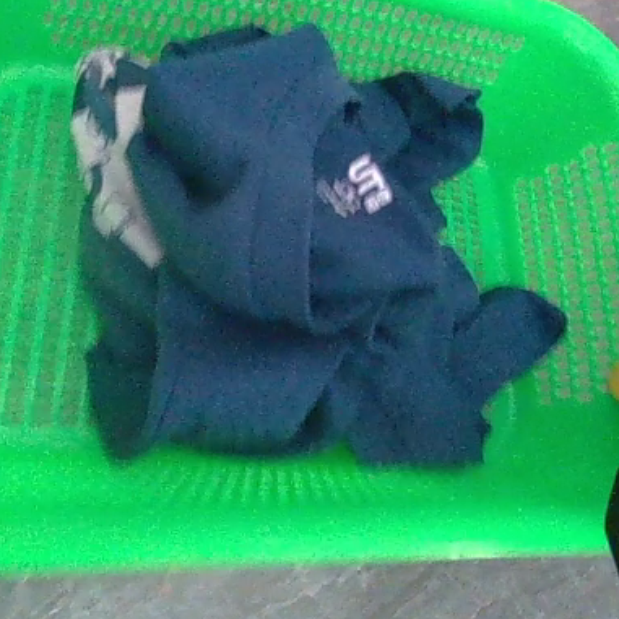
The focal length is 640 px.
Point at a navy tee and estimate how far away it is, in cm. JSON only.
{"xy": [275, 259], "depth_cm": 23.4}
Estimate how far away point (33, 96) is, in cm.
33.1
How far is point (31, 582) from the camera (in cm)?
27.3
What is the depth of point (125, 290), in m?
0.284
